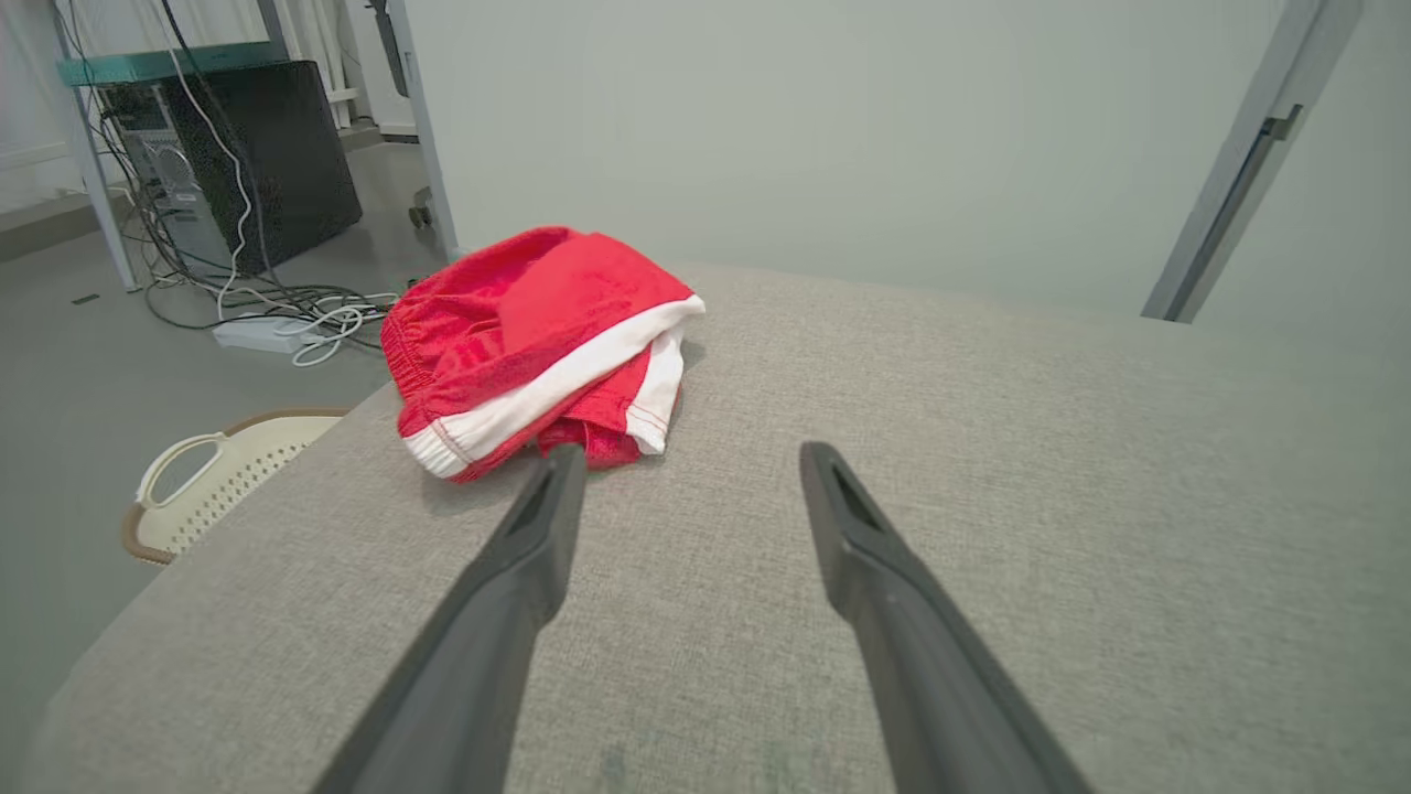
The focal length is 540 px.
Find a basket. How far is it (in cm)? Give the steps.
Pixel: (221, 475)
Edges: (123, 544), (282, 410)
Size in the image = √((282 − 123)² + (544 − 410)²) = 208 px
True size ≈ 22.7 cm
Distance = focal length × true size ÷ size in the image = 540 × 22.7 ÷ 208 = 58.9 cm
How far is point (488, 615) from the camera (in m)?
0.069
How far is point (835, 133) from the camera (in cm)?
62.1
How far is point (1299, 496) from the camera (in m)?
0.224
